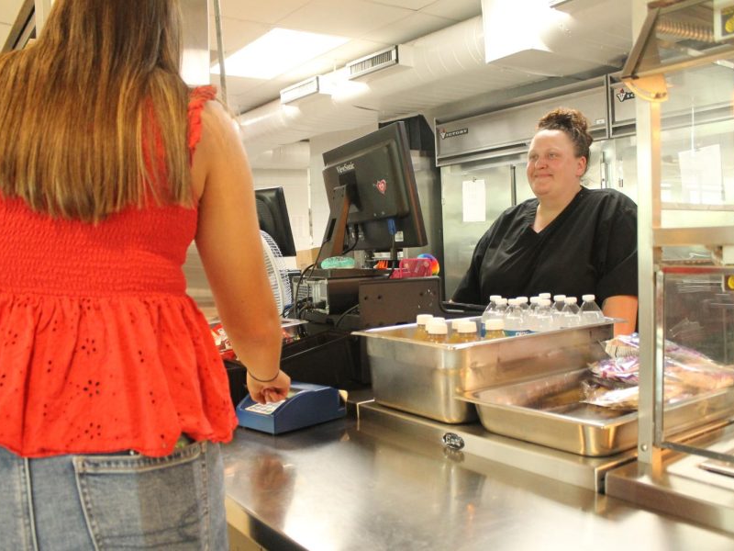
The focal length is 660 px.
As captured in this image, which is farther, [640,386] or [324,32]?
[324,32]

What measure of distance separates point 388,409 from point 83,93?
2.96 feet

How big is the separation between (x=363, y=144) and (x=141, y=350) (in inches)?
58.2

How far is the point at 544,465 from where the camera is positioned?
107 centimetres

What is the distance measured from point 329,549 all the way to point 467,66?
3.81 meters

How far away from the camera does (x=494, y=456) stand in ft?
3.77

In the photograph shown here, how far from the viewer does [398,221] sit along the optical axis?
2.08 meters

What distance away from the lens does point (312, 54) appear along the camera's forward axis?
17.1 ft

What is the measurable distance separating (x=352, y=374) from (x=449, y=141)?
3774 millimetres

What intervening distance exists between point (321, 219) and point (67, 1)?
21.4 ft

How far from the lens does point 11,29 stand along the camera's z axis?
3.08m

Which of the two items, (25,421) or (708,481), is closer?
(25,421)

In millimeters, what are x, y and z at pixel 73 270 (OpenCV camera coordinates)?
(-327, -6, 745)

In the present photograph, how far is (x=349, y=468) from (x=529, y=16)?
288 centimetres

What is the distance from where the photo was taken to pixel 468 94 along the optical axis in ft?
16.4

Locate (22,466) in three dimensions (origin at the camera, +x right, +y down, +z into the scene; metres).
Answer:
(-0.37, 0.20, 0.71)

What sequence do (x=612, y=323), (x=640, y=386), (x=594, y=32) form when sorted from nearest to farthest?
(x=640, y=386) < (x=612, y=323) < (x=594, y=32)

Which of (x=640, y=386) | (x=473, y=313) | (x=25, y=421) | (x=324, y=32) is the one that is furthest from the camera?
(x=324, y=32)

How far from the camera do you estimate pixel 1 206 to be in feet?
2.42

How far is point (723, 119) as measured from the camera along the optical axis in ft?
3.88

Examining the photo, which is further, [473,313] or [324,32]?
[324,32]

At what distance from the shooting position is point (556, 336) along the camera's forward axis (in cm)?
141

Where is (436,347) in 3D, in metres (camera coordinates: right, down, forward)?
(0.13, 0.14, 1.26)
